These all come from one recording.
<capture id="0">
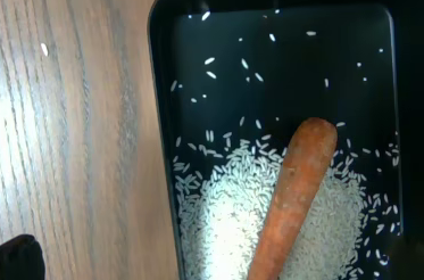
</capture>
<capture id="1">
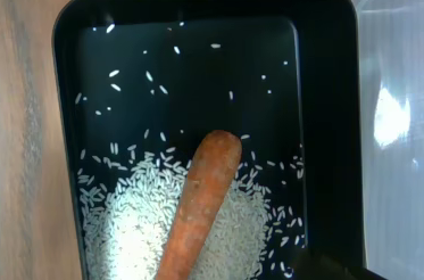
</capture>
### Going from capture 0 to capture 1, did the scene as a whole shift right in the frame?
No.

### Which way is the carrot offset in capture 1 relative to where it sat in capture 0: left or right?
Left.

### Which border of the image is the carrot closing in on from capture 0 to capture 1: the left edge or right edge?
Left edge.

